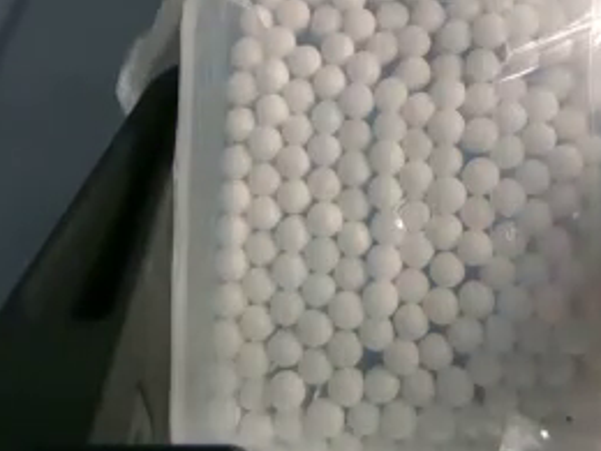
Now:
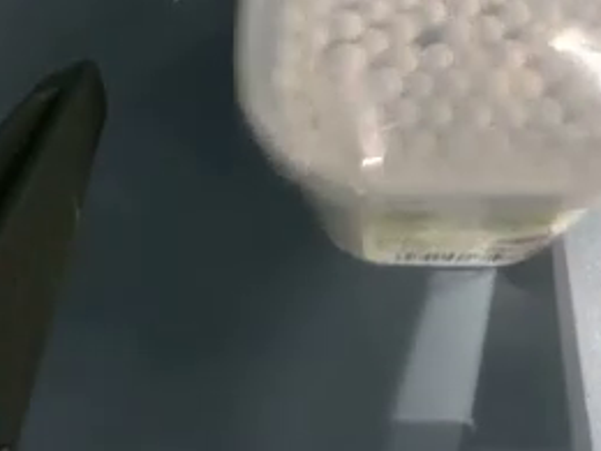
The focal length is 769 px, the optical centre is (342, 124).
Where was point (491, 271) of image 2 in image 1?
hidden
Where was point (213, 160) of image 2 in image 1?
hidden
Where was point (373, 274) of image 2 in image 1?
hidden
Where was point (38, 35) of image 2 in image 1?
[61, 170]
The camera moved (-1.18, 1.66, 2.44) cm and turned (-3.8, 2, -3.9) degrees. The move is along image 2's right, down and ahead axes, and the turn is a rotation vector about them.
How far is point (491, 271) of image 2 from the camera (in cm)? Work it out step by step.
In image 1: hidden, so can't triangulate
Estimated depth ≈ 17.3 cm
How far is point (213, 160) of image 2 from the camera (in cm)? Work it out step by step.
In image 1: hidden, so can't triangulate
Estimated depth ≈ 19.0 cm
